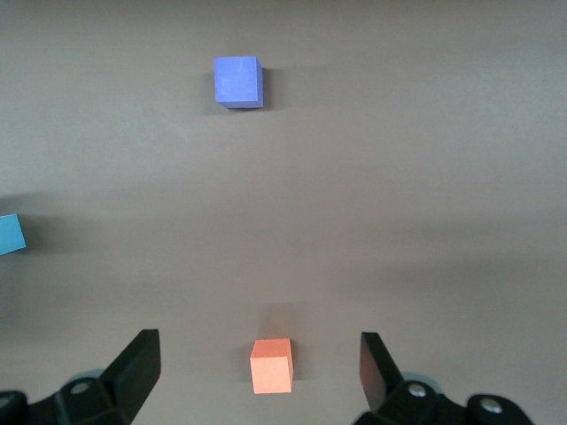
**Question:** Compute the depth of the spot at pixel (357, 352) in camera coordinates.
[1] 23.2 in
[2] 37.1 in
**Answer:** [1]

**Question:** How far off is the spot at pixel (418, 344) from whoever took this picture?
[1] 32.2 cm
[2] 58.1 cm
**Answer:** [2]

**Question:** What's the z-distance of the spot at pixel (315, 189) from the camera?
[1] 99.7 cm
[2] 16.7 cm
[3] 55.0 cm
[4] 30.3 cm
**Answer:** [3]

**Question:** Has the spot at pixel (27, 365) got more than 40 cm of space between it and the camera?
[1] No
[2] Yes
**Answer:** [2]

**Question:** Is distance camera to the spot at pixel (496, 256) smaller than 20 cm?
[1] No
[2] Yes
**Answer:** [1]

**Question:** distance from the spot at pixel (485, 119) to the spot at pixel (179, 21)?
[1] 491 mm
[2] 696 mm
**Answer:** [1]

